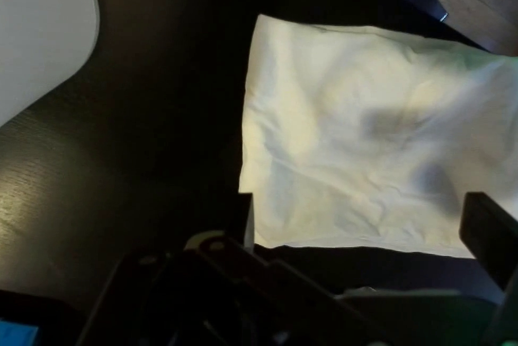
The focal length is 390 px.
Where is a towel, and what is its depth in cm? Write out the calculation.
Position in the image: (395, 139)
Edge pixels: (396, 250), (418, 35)
Size in the image = sqrt((418 - 396)^2 + (250 - 35)^2) = 216 px
Physical size: about 25.5 cm
Depth = focal length * physical size / size in the image = 390 * 25.5 / 216 = 46.0 cm
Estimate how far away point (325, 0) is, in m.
0.389
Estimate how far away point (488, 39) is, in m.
1.186
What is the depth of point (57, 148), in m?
0.415
